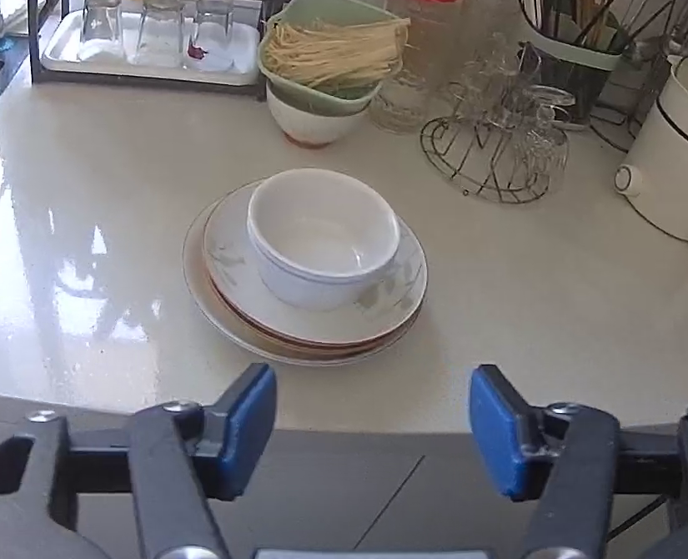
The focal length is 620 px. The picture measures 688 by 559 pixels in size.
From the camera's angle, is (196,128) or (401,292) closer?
(401,292)

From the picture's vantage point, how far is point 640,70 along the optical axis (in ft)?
2.866

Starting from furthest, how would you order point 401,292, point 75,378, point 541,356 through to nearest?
point 541,356 > point 401,292 > point 75,378

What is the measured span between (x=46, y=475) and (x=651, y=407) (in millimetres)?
582

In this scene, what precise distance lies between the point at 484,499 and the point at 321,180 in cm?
38.4

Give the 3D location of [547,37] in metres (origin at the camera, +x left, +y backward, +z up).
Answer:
(-0.264, -0.746, 0.313)

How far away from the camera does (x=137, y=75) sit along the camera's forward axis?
0.690m

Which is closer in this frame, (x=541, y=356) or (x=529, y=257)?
(x=541, y=356)

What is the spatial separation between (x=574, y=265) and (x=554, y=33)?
326mm

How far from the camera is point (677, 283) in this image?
2.237 feet

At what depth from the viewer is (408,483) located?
1.948 ft

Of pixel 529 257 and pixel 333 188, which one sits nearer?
pixel 333 188

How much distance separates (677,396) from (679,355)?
6.0 cm

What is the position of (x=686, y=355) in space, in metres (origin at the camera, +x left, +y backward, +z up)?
(-0.366, -0.602, -0.087)

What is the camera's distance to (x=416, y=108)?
0.737m

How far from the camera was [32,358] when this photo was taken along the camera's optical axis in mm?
438

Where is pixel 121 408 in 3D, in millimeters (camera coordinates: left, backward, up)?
(162, -432, -95)

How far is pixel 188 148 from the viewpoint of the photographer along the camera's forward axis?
2.106 feet

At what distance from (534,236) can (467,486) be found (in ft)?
0.922

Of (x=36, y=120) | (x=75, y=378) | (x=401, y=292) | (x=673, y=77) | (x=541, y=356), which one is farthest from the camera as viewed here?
(x=673, y=77)

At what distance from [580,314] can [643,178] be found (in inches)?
9.99

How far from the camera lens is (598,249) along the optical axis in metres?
0.691

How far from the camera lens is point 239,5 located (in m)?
0.704
